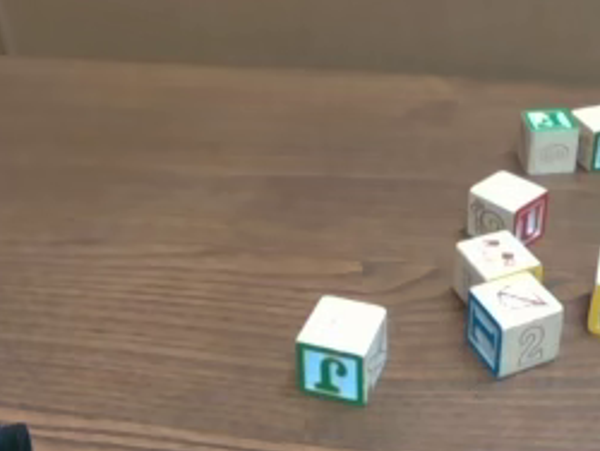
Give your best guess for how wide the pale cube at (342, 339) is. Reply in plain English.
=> For the pale cube at (342, 339), the width is 0.038 meters.
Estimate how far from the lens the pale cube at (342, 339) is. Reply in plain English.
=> The pale cube at (342, 339) lies at roughly 0.311 meters from the camera.
